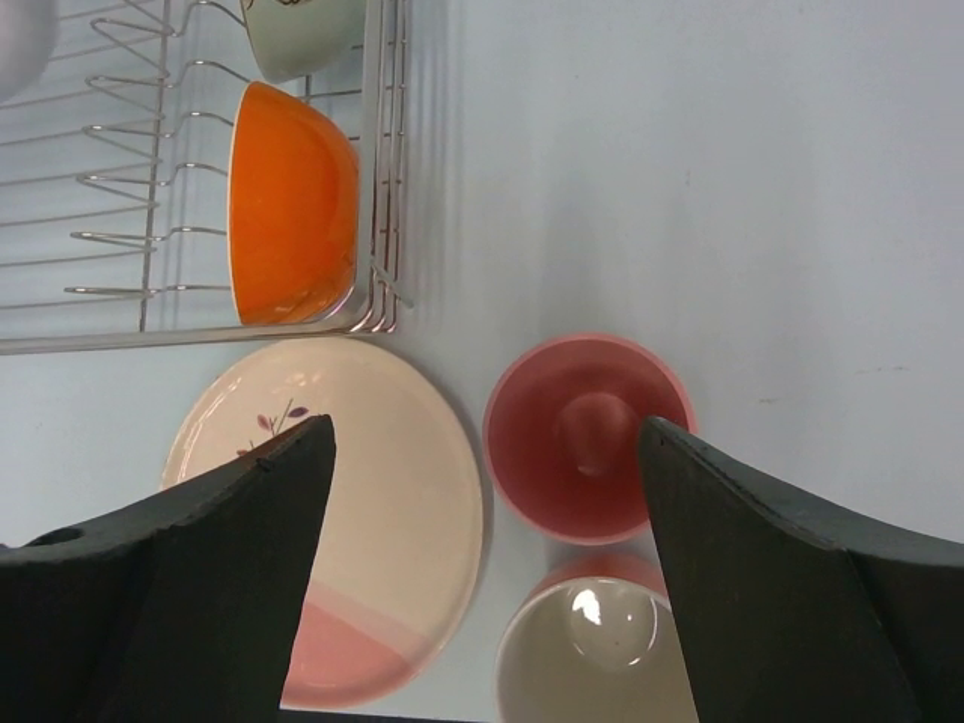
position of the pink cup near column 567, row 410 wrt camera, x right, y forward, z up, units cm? (4.2, 31.7, -2.4)
